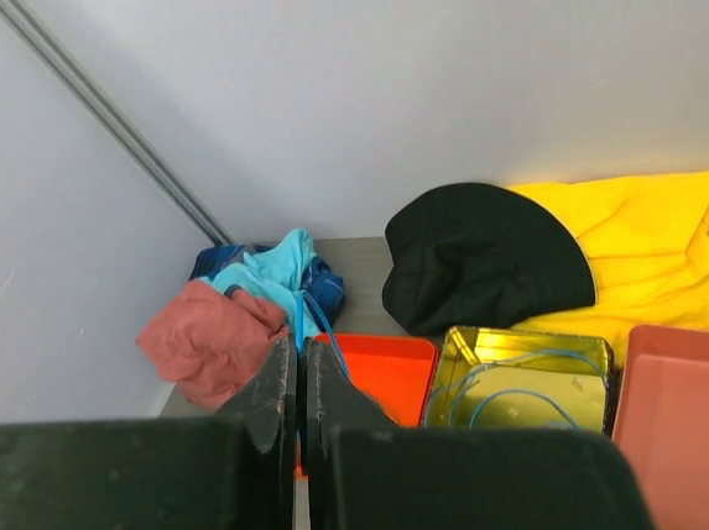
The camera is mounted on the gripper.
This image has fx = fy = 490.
Input: If the camera rolled a full turn around its lens axis, which side of the image would the yellow cloth at x=639, y=227 be on, right or left?
Output: Right
Input: Someone directly behind the camera, looking where it looks, wants to face the black cloth at x=481, y=258. Should they turn right or left?
Output: Right
Input: Would cropping away the right half of this picture keep the part of the yellow cloth at x=639, y=227 in view?
Output: No
